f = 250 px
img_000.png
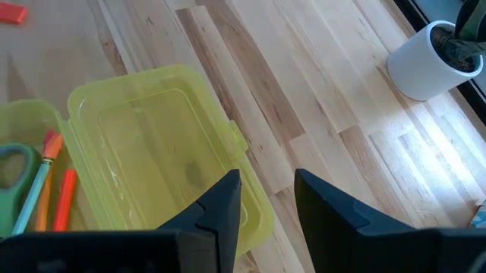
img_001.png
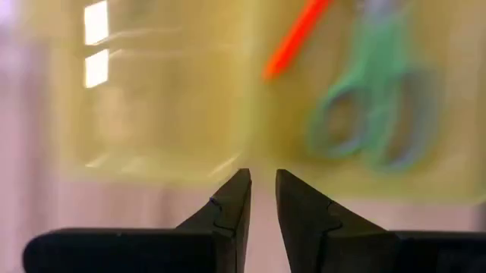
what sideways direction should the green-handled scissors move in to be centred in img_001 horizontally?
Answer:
left
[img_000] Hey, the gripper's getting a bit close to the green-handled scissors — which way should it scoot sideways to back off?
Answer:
right
